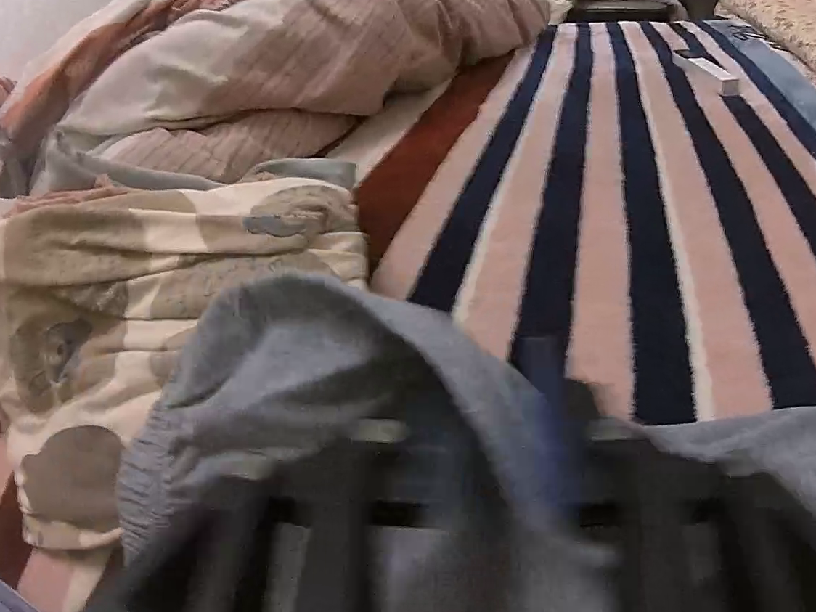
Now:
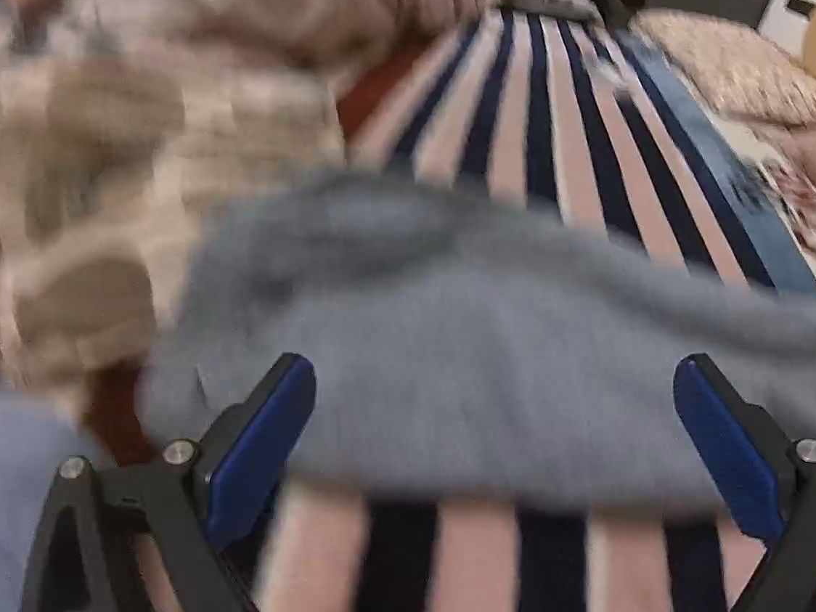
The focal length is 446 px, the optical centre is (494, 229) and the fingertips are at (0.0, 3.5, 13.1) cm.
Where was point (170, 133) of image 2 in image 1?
[136, 271]
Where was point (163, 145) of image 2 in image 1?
[132, 285]
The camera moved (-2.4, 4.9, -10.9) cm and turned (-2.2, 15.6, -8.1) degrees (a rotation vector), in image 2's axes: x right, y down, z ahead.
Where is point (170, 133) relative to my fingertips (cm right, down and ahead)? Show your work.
Match in image 1: (136, 271)
Lens distortion: too large to triangulate
Depth by eye ≈ 23.5 cm
Right of the camera ≈ -21.7 cm
Down from the camera ≈ -6.4 cm
Offset = (right, down, depth) − fingertips = (-21.7, -6.4, 23.5) − (0.0, 3.5, 13.1) = (-21.7, -9.9, 10.4) cm
Between the fingers? no
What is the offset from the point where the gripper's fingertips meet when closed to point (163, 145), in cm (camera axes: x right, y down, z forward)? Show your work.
Match in image 1: (132, 285)
Lens distortion: too large to triangulate
Depth by eye ≈ 23.1 cm
Right of the camera ≈ -21.9 cm
Down from the camera ≈ -5.6 cm
Offset = (right, down, depth) − fingertips = (-21.9, -5.6, 23.1) − (0.0, 3.5, 13.1) = (-21.9, -9.1, 10.0) cm
Between the fingers? no
